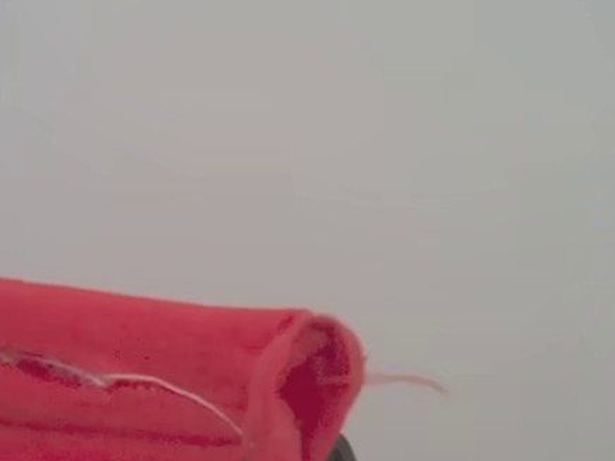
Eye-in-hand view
How far is point <264, 58> from where the picture was taken?
Answer:
14.9 inches
How far is point <353, 154> from where the picture was taken?
Answer:
15.2 inches
How far is point <336, 253> from where the picture was taken?
Answer:
16.3 inches
